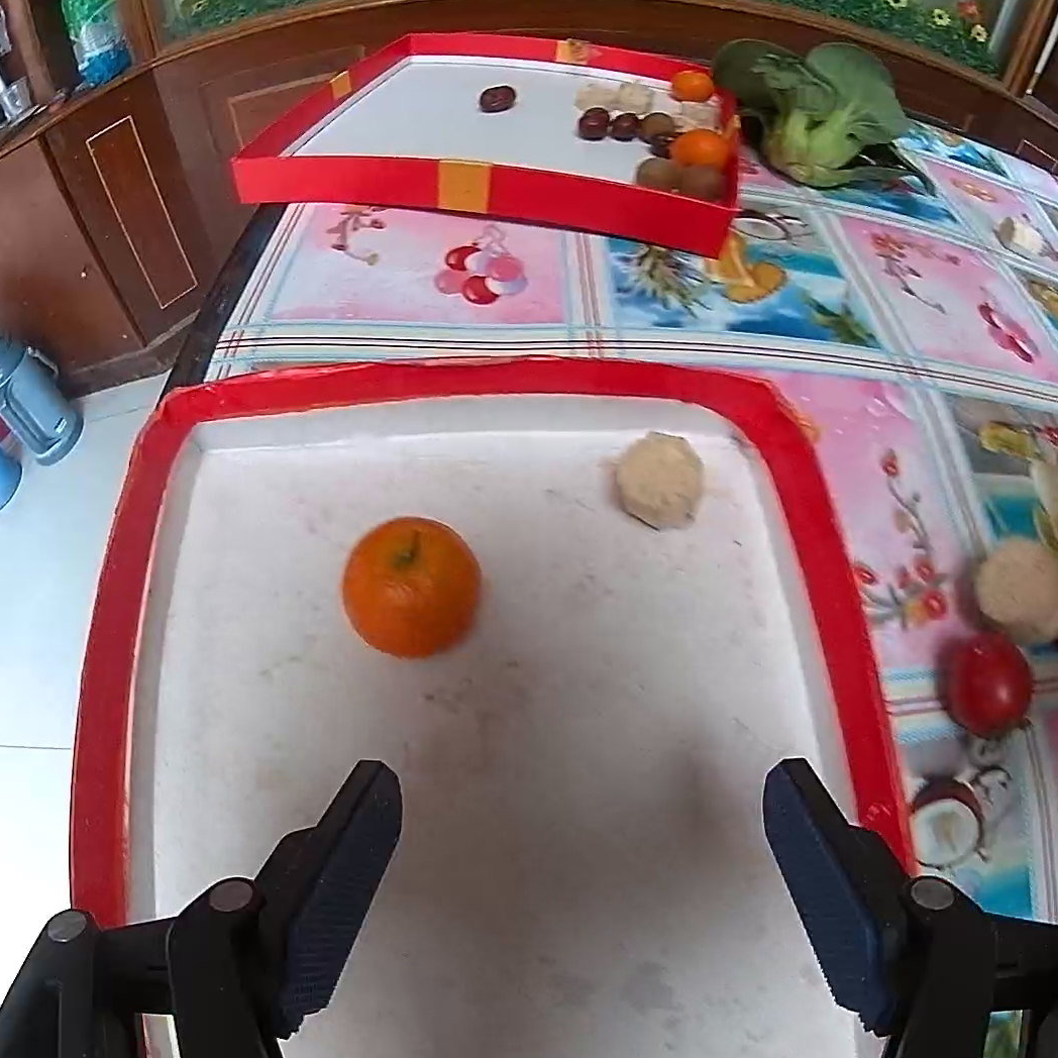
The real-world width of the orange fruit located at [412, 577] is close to 3.4 cm.
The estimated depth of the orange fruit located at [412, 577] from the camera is 14.2 cm.
